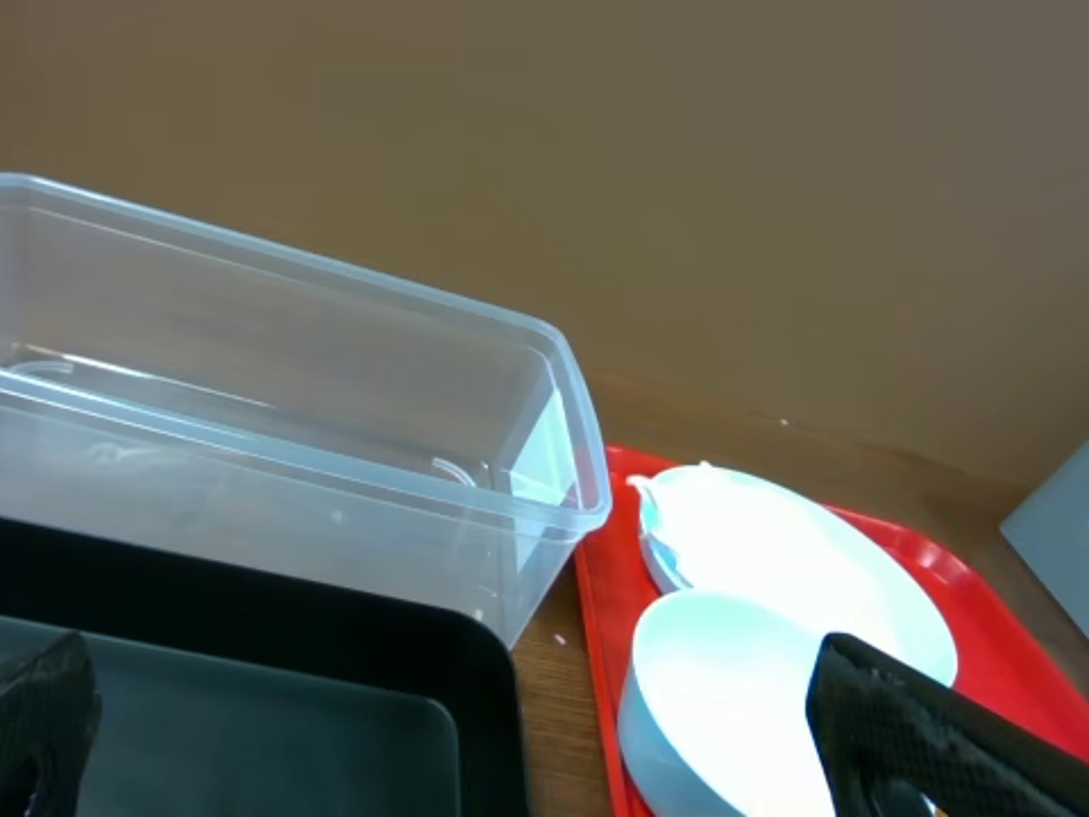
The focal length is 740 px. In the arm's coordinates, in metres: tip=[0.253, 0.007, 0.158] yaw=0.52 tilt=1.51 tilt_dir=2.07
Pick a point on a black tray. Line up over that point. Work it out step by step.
Black tray: pixel (314, 700)
Going straight down, the gripper lands: below the image
Offset right in the image ≈ -0.006 m
Offset up in the image ≈ 0.123 m
Image right, in the arm's axes = (cos(yaw), sin(yaw)) = (cos(0.52), sin(0.52)) = (0.868, 0.497)
Image up, in the arm's axes = (-sin(yaw), cos(yaw)) = (-0.497, 0.868)
Move = offset right × image right + offset up × image up = -0.006 × (0.868, 0.497) + 0.123 × (-0.497, 0.868) = (-0.066, 0.104) m
Goal = tip + move = (0.253, 0.007) + (-0.066, 0.104) = (0.187, 0.111) m
Distance to move = √((-0.066)² + 0.104²) = 0.123 m
Lined up before the move (within 0.02 m)? 0.123 ≥ 0.02, so no
